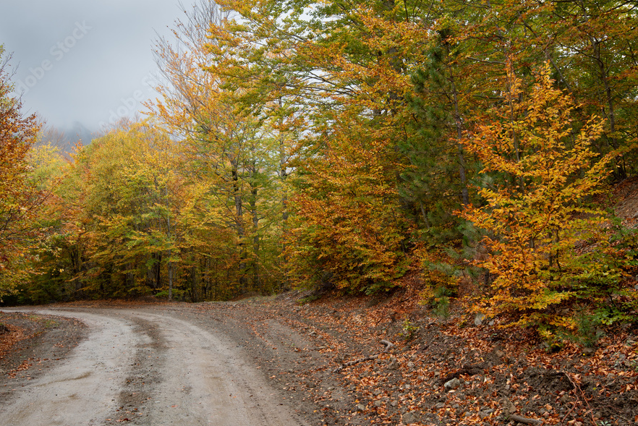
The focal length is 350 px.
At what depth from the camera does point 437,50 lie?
8206mm

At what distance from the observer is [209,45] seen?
1291 centimetres

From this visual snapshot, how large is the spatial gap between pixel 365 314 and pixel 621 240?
6.78 metres

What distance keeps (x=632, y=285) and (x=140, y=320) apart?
610 inches

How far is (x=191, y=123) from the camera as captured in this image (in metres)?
20.4

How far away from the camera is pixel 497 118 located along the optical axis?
8.31m

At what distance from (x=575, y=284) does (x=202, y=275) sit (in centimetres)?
2513

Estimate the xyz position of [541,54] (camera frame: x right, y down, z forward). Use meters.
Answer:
(6.04, -4.30, 9.40)

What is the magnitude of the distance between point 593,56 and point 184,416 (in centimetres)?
1236

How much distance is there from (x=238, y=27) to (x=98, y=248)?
1690 cm

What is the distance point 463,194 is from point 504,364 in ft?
15.0

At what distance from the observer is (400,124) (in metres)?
10.6

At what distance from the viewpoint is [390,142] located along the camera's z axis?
11.0m

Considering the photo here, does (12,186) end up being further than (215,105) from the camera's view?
No

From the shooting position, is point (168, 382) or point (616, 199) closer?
point (168, 382)

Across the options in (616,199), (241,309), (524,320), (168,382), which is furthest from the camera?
(241,309)

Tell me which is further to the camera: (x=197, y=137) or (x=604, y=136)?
(x=197, y=137)

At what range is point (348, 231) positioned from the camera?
36.0ft

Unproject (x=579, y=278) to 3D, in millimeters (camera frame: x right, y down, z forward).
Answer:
(3862, 974, 5080)

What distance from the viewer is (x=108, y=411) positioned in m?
5.74

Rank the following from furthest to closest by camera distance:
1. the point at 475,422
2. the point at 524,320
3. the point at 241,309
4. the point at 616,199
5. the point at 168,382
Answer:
the point at 241,309 > the point at 616,199 > the point at 168,382 > the point at 524,320 > the point at 475,422

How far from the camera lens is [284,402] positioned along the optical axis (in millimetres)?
6025

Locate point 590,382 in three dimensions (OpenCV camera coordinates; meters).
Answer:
(3.22, 2.00, 4.05)
